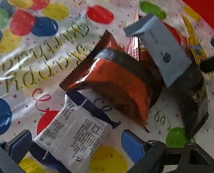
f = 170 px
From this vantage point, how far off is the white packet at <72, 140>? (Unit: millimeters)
156

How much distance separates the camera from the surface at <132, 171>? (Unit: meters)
0.070

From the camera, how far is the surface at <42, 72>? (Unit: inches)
7.8

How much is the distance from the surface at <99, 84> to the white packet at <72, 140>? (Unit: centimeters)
5.9

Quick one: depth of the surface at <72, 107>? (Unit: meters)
0.168

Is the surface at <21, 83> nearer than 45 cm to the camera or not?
yes

